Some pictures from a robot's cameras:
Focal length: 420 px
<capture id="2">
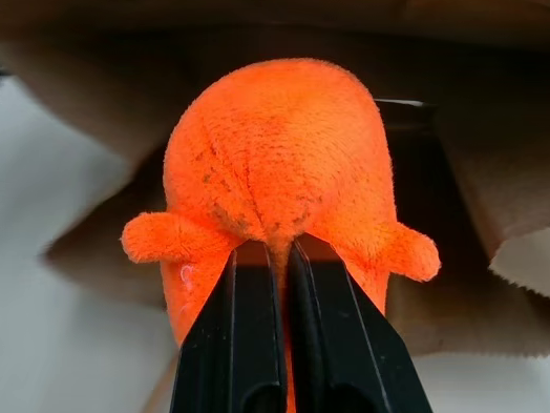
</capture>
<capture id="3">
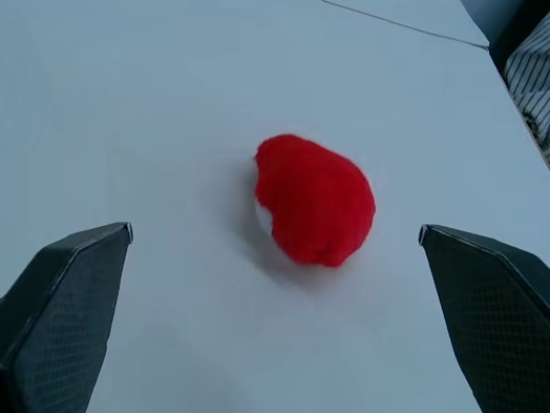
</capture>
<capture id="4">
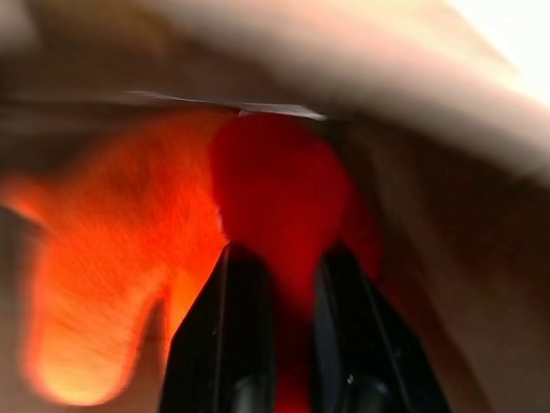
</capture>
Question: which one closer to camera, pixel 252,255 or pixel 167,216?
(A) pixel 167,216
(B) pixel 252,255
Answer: B

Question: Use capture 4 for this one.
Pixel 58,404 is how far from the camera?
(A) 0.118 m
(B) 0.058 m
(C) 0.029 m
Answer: A

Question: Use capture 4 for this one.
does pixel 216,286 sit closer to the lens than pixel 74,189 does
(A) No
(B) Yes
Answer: B

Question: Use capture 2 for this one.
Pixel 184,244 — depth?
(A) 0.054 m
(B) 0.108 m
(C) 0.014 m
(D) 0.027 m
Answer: B

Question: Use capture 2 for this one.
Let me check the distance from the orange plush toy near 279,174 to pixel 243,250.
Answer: 0.021 m

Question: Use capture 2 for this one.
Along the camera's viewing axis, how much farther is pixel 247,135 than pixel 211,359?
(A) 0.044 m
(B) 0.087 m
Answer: A

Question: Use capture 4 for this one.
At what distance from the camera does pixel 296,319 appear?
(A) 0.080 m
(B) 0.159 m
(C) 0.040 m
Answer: A

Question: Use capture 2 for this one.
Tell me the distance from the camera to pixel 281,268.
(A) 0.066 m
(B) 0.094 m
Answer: B

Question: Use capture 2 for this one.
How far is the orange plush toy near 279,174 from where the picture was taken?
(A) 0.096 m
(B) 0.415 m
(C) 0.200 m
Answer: A

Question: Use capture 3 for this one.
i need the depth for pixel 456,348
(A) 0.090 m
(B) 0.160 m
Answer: A

